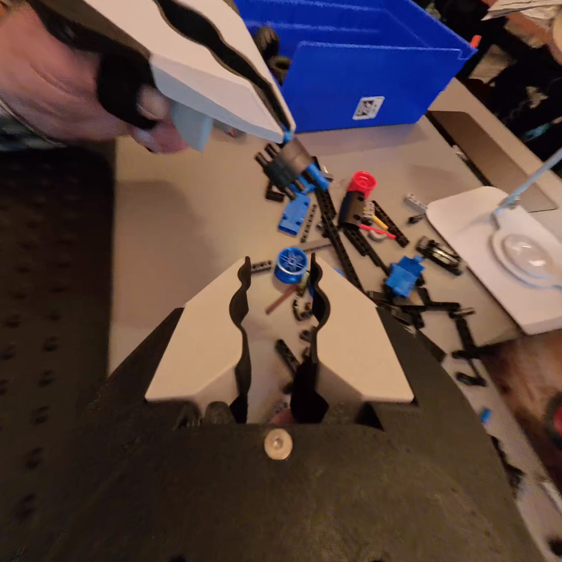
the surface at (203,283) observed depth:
21.8 centimeters
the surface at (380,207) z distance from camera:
29.2 centimeters
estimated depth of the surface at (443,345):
22.8 centimeters
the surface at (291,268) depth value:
22.5 centimeters
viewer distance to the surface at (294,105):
30.3 centimeters
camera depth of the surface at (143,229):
23.3 centimeters
